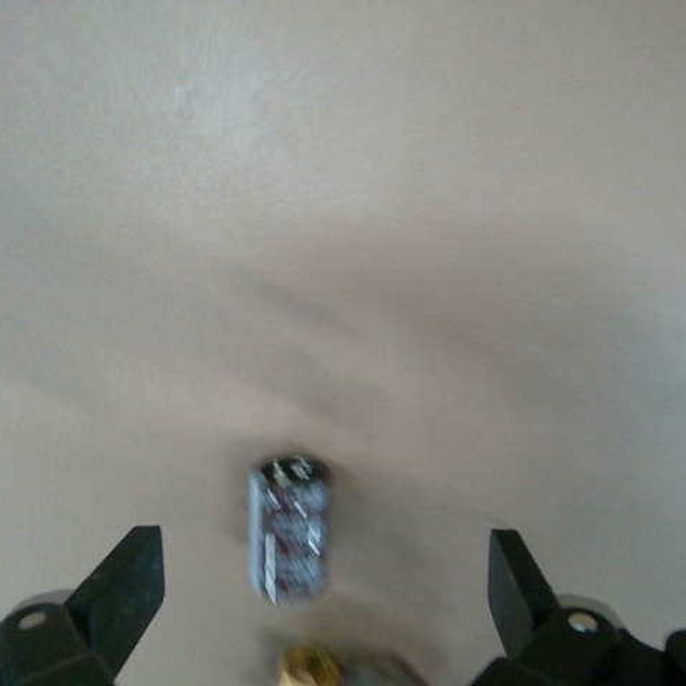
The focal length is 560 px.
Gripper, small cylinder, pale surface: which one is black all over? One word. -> Gripper
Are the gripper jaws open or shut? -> The gripper jaws are open.
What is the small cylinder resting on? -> A pale, plain surface
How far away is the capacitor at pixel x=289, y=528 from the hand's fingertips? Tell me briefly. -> Something like 0.043 meters.
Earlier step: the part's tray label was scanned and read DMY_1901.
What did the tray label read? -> DMY_1901
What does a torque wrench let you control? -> How tightly a fastener is turned
